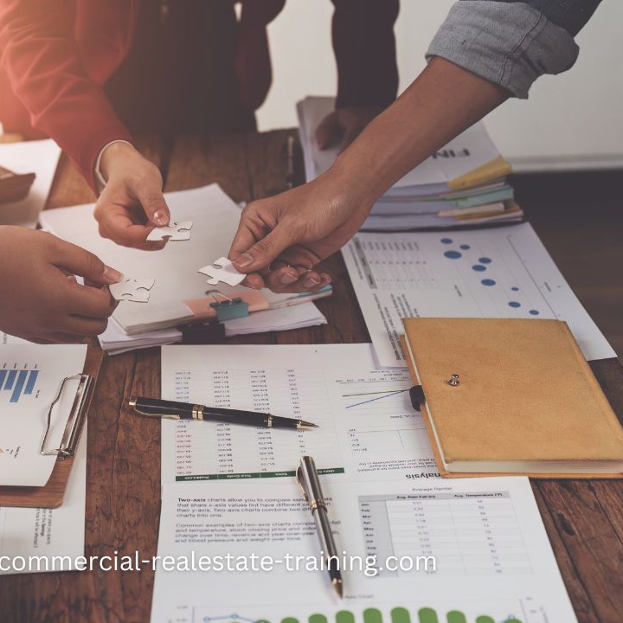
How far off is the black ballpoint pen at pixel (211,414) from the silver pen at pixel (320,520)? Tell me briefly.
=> About 12.7 centimeters.
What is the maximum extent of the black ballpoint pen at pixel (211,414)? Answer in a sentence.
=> It's about 13.9 centimeters long.
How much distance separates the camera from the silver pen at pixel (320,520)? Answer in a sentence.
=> The camera is 63.5 centimeters from the silver pen at pixel (320,520).
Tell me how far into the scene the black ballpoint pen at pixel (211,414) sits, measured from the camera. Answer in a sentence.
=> The black ballpoint pen at pixel (211,414) sits about 72.7 centimeters away.
